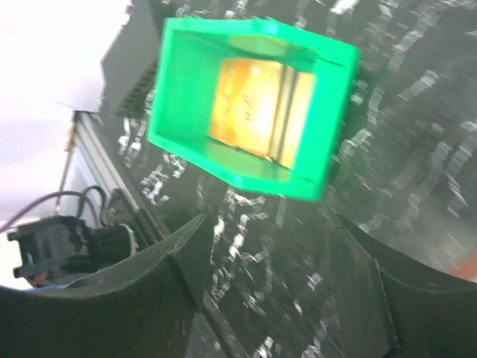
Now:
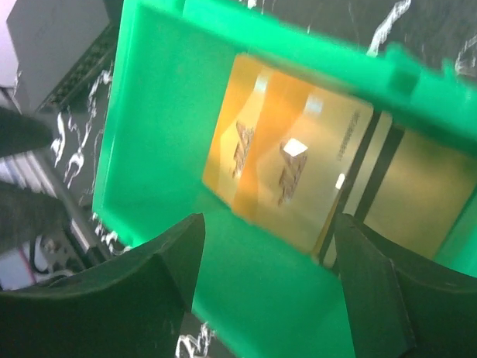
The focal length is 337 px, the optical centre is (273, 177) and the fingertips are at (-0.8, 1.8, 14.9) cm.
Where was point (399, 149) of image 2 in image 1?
[297, 83]
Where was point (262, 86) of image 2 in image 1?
[233, 70]
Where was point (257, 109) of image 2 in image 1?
[231, 82]
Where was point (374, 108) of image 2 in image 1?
[284, 65]
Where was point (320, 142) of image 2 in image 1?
[260, 89]
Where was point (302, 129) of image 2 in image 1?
[252, 85]
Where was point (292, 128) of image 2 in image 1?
[248, 86]
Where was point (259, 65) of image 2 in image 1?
[232, 59]
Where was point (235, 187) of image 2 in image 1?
[223, 130]
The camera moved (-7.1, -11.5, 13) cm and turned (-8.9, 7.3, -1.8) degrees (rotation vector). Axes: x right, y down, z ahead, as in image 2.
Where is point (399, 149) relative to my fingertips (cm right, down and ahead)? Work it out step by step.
Same point in image 1: (297, 83)
Lens distortion: small
With the camera's turn undone = (297, 83) rotated by (8.9, -7.3, 1.8) degrees = (258, 24)
Parallax in x = 258 − 399 = -141 px
Pixels from centre = 258 − 273 = -15 px
Depth = (focal length × move right − pixels from centre × move ahead) ÷ parallax = (337 × (-7.1) − (-15) × 13) ÷ (-141) = (-2392.7 − (-195)) ÷ (-141) = -2197.7 ÷ (-141) = 15.6 cm
Right of the camera = (x − centre x) × depth ÷ focal length = (399 − 273) × 15.6 ÷ 337 = 5.8 cm
Down from the camera = (y − centre y) × depth ÷ focal length = (149 − 177) × 15.6 ÷ 337 = -1.3 cm
From the fingertips = (right, down, depth) − fingertips = (5.8, -1.3, 15.6) − (-0.8, 1.8, 14.9) = (6.6, -3.1, 0.7) cm
Between the fingers? no
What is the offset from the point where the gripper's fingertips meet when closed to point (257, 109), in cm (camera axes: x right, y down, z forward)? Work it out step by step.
Same point in image 1: (231, 82)
Lens distortion: small
With the camera's turn undone = (231, 82) rotated by (8.9, -7.3, 1.8) degrees = (187, 17)
Parallax in y = 17 − 109 = -92 px
Pixels from centre = 17 − 177 = -160 px
Depth = (focal length × move down − pixels from centre × move ahead) ÷ parallax = (337 × (-11.5) − (-160) × 13) ÷ (-92) = (-3875.5 − (-2080)) ÷ (-92) = -1795.5 ÷ (-92) = 19.5 cm
Right of the camera = (x − centre x) × depth ÷ focal length = (257 − 273) × 19.5 ÷ 337 = -0.9 cm
Down from the camera = (y − centre y) × depth ÷ focal length = (109 − 177) × 19.5 ÷ 337 = -3.9 cm
From the fingertips = (right, down, depth) − fingertips = (-0.9, -3.9, 19.5) − (-0.8, 1.8, 14.9) = (-0.1, -5.7, 4.6) cm
Between the fingers? no
